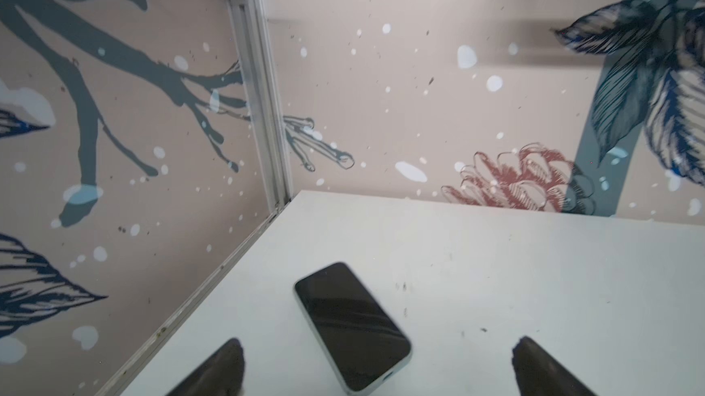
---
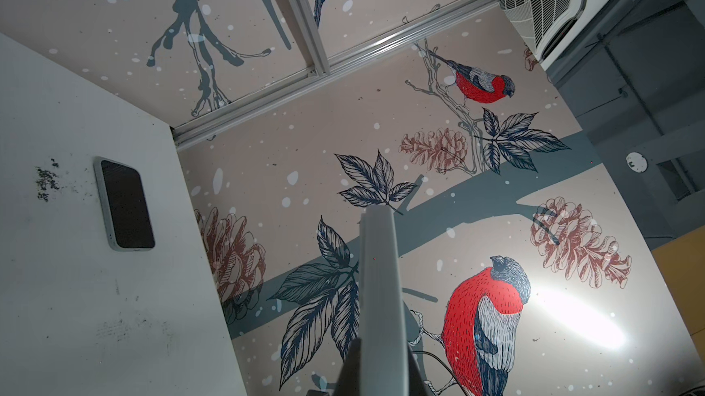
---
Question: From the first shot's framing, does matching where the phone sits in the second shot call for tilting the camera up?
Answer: no

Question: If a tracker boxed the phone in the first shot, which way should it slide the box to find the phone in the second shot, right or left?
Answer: left

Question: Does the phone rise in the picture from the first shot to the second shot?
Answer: yes

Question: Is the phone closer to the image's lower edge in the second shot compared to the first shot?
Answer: no

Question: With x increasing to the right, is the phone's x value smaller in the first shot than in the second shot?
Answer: no

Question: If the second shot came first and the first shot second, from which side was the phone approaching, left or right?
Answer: left

